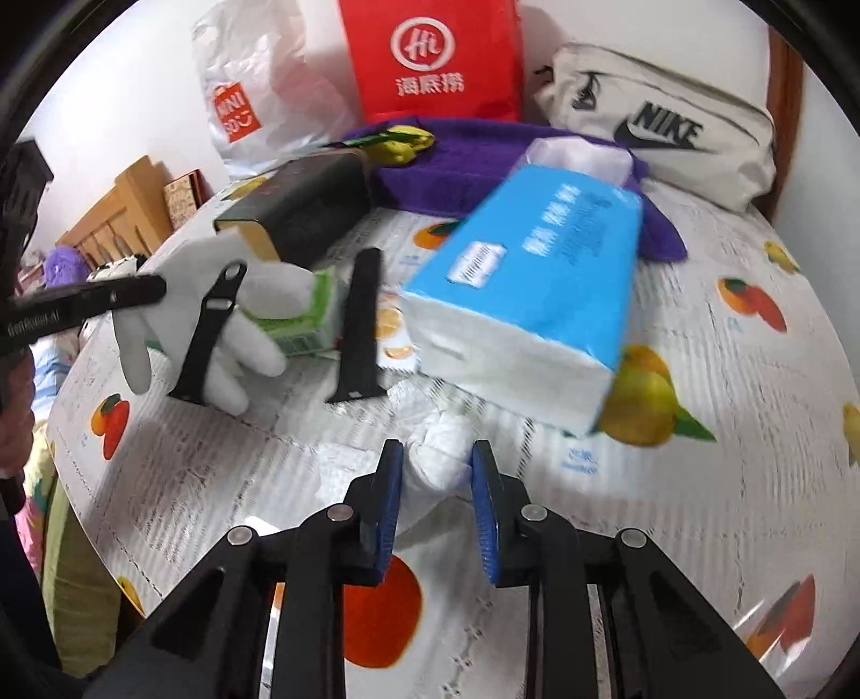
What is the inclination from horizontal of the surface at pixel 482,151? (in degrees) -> 4°
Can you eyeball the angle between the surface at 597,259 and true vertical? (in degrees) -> 86°
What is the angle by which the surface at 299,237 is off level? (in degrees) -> 89°
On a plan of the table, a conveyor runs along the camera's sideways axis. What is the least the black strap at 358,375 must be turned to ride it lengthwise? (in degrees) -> 89°
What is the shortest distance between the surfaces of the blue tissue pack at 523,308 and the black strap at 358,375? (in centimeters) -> 2 cm
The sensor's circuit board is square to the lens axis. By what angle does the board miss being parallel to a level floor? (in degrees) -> 39°
